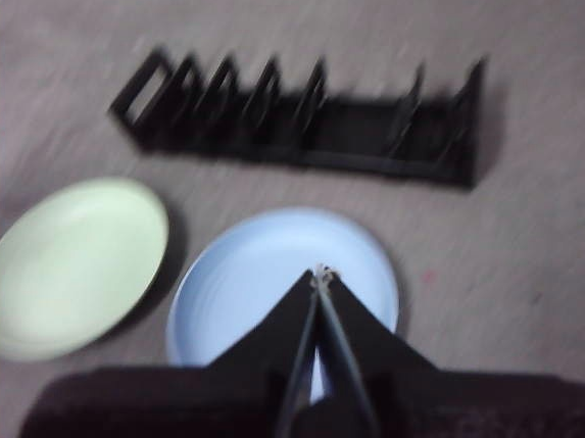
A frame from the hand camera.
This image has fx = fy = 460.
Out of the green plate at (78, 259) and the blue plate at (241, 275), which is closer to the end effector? Should be the blue plate.
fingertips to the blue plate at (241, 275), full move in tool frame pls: Using the gripper's own axes, the move from the fingertips to the blue plate at (241, 275) is 80 mm to the left, 168 mm down and 276 mm forward.
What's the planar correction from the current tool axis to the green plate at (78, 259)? You'd move 262 mm to the left and 175 mm down.
